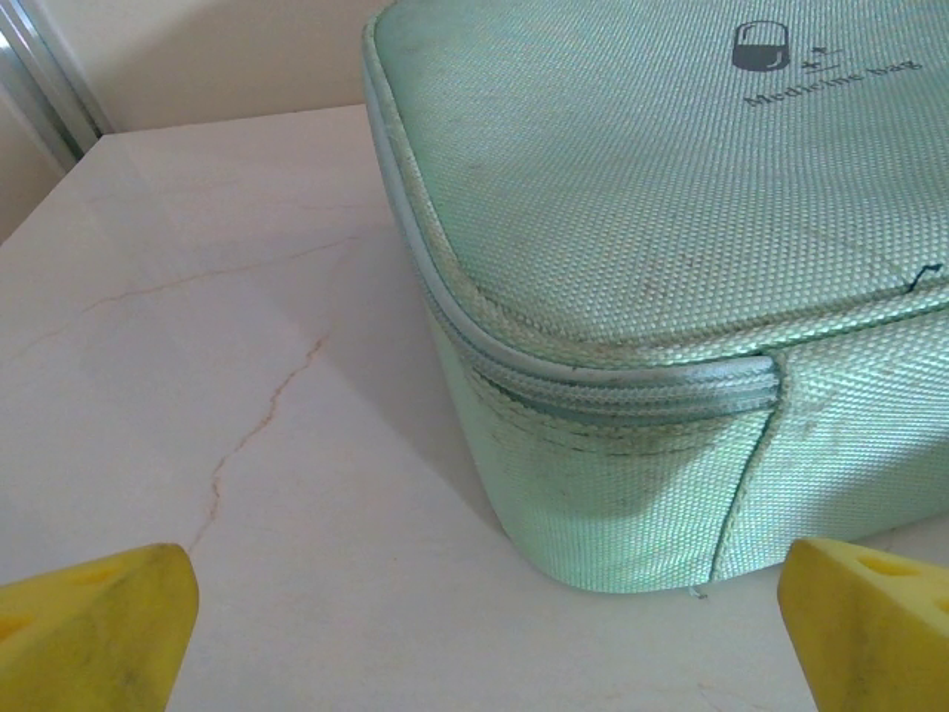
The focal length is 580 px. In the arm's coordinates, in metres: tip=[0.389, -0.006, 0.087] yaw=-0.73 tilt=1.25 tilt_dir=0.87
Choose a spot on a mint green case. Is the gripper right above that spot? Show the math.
Mint green case: pixel (668, 284)
Going straight down, the gripper lands at: (517, 696)
Gap right in the image ≈ 0.036 m
Gap up in the image ≈ 0.045 m
Image right, in the arm's axes = (cos(yaw), sin(yaw)) = (cos(-0.73), sin(-0.73)) = (0.745, -0.667)
Image up, in the arm's axes = (-sin(yaw), cos(yaw)) = (0.667, 0.745)
Move = gap right * image right + gap up * image up = 0.036 * (0.745, -0.667) + 0.045 * (0.667, 0.745) = (0.057, 0.010) m
Goal = tip + move = (0.389, -0.006) + (0.057, 0.010) = (0.446, 0.004) m
Distance to move = sqrt(0.057^2 + 0.010^2) = 0.058 m
Lined up (within 0.02 m)? 0.058 >= 0.02, so no
